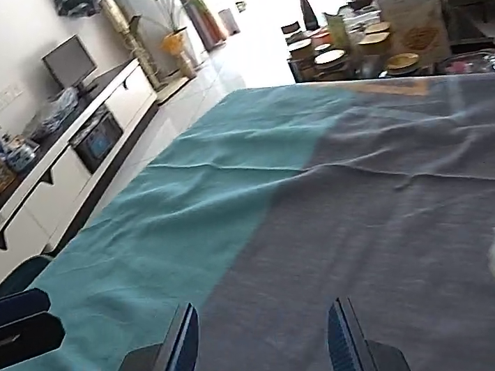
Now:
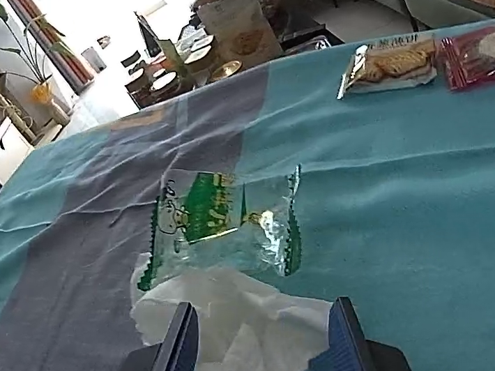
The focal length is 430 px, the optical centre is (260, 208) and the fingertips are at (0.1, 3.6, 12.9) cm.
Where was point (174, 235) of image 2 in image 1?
out of view
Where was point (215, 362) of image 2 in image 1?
out of view
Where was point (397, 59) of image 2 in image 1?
out of view
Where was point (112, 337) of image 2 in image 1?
[435, 309]
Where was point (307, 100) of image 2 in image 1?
out of view
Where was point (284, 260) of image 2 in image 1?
out of view
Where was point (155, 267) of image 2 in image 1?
out of view
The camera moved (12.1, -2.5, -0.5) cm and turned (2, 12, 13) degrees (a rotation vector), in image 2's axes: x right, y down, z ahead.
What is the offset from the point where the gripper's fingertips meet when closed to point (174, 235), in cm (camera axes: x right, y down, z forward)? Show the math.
In image 1: out of view, so can't triangulate
Depth by eye ~ 16.7 cm
Right of the camera = (x - centre x) * depth / focal length = (174 - 260) * 16.7 / 430 = -3.3 cm
Down from the camera = (y - centre y) * depth / focal length = (235 - 208) * 16.7 / 430 = 1.0 cm
From the fingertips = (right, down, depth) - fingertips = (-3.3, 1.0, 16.7) - (0.1, 3.6, 12.9) = (-3.4, -2.6, 3.8) cm
Would closing now pinch that exact spot? no
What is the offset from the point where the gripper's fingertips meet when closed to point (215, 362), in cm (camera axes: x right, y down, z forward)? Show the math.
In image 1: out of view, so can't triangulate
Depth by eye ~ 13.3 cm
Right of the camera ~ -1.5 cm
Down from the camera ~ 5.0 cm
From the fingertips = (right, down, depth) - fingertips = (-1.5, 5.0, 13.3) - (0.1, 3.6, 12.9) = (-1.6, 1.4, 0.4) cm
Would closing now pinch that exact spot? maybe
